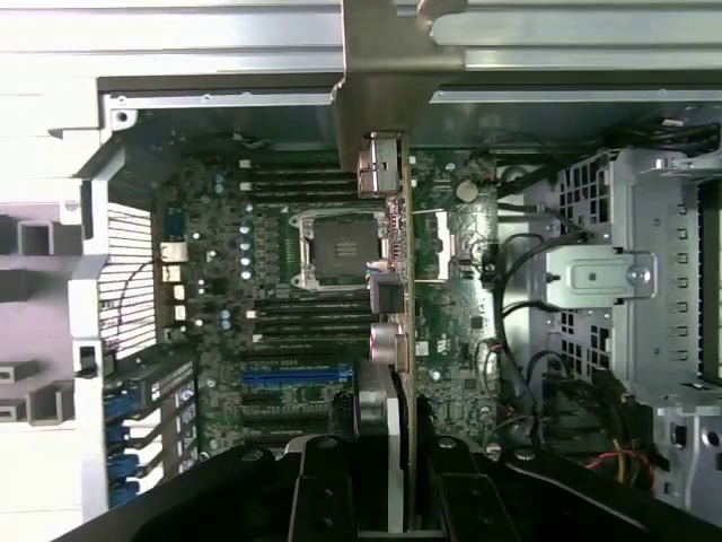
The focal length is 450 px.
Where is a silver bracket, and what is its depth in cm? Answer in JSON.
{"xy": [588, 276], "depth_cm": 33.8}
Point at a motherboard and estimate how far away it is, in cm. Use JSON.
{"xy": [282, 236], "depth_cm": 41.1}
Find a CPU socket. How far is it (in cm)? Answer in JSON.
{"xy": [342, 239], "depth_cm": 41.1}
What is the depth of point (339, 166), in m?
0.408
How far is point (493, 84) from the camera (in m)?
0.263
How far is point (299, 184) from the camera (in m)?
0.408
